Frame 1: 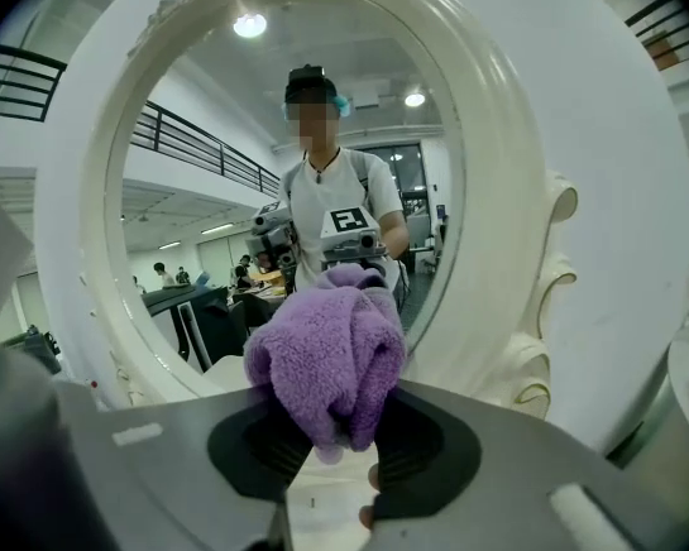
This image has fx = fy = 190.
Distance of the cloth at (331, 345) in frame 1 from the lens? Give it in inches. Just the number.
3
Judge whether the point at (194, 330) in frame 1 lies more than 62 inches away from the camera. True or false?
False
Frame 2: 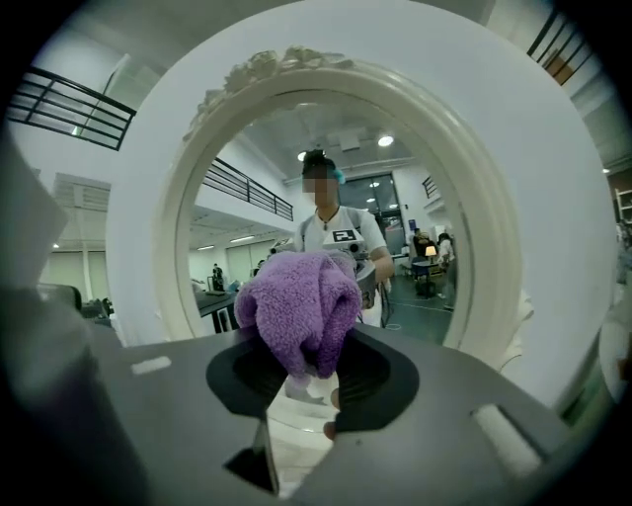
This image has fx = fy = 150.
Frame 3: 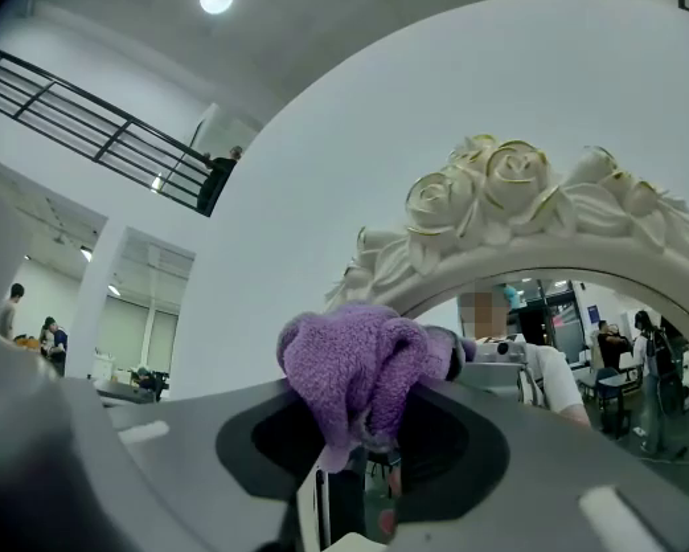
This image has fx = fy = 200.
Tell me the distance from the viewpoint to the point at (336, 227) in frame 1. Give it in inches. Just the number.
11
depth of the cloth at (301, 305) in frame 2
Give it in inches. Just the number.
3
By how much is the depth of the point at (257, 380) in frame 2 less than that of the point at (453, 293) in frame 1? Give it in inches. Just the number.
3
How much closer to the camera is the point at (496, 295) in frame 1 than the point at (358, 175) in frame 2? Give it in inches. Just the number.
209
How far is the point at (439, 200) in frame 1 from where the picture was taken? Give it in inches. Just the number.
211
